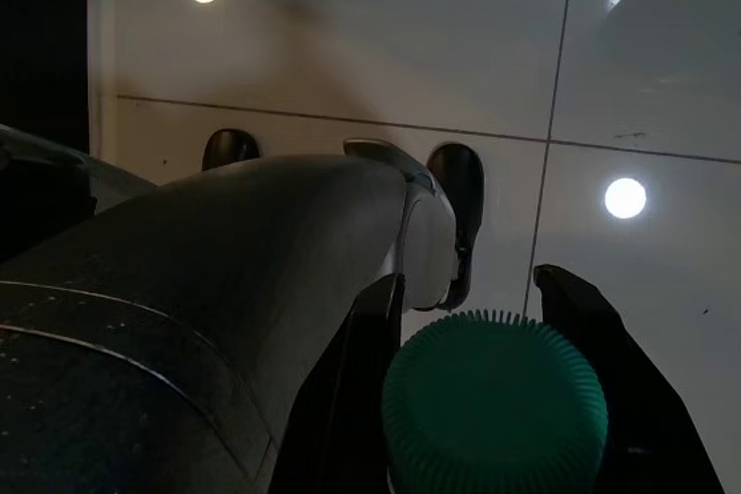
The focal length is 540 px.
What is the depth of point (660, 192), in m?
0.577
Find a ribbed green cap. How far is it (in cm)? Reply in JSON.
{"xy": [495, 405], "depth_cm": 7.0}
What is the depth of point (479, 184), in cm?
59.8
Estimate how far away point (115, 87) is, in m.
0.675
